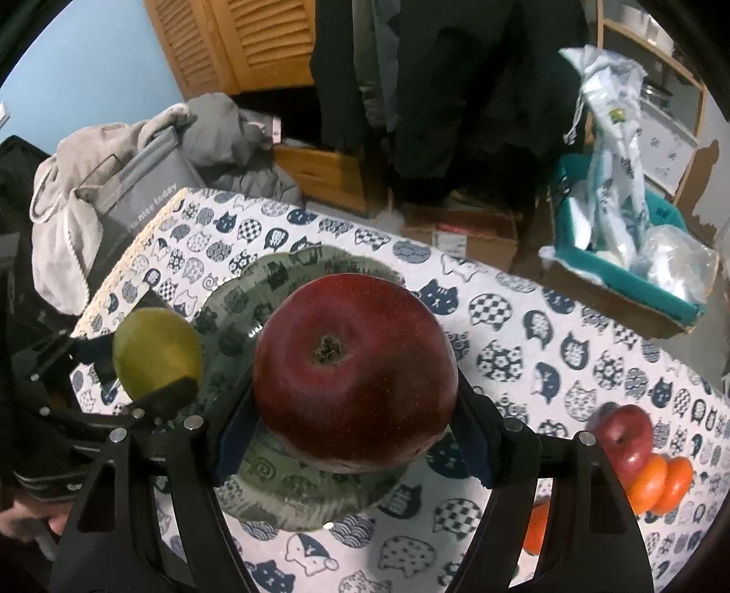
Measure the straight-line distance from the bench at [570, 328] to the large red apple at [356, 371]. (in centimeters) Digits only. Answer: 24.9
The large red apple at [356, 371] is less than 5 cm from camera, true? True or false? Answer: false
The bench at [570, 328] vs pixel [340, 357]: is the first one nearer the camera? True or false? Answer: false
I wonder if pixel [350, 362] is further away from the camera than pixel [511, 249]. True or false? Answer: false
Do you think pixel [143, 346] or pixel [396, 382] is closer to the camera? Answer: pixel [396, 382]
